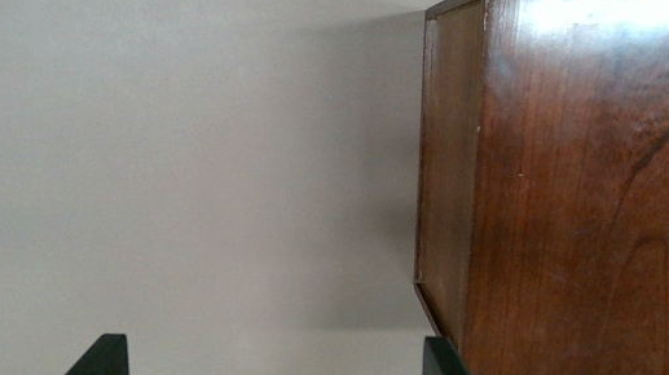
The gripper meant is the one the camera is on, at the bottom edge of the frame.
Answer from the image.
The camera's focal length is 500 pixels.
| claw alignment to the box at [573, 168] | right 22.6 cm, up 4.5 cm |
